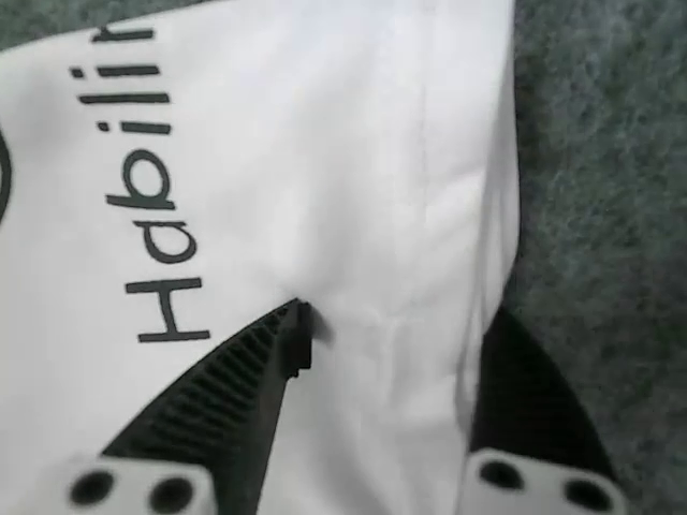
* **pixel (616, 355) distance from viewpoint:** 11.7 centimeters
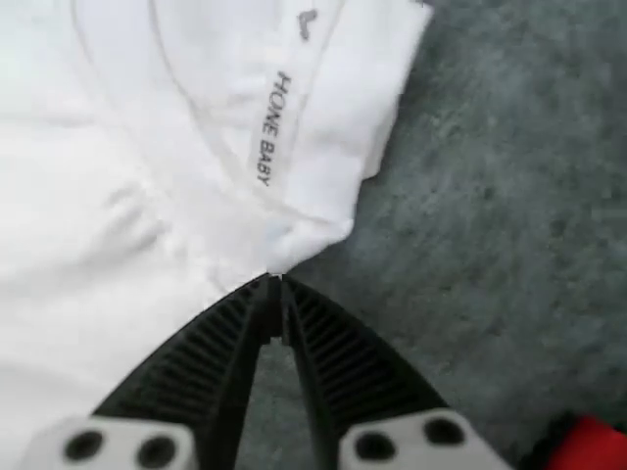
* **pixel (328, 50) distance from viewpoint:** 11.2 centimeters
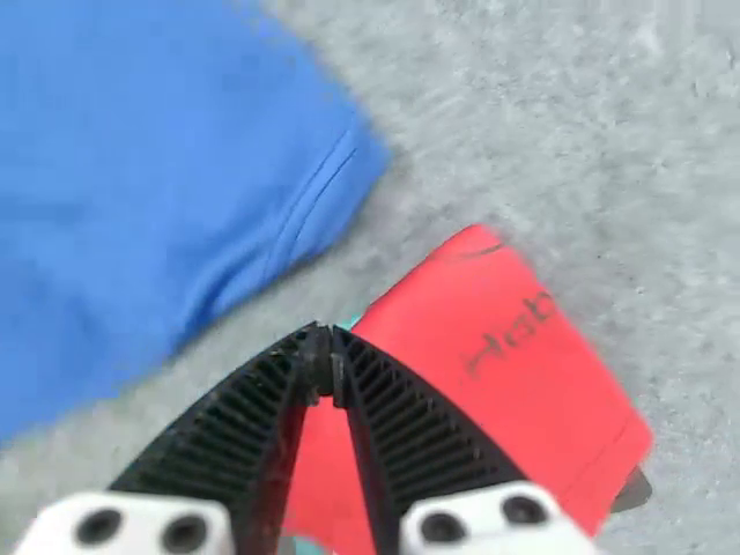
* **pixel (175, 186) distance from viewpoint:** 21.3 centimeters
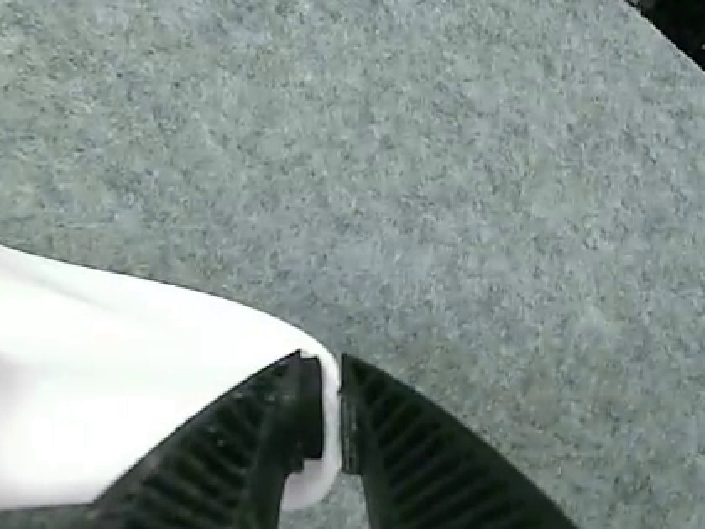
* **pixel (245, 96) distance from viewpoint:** 23.5 centimeters
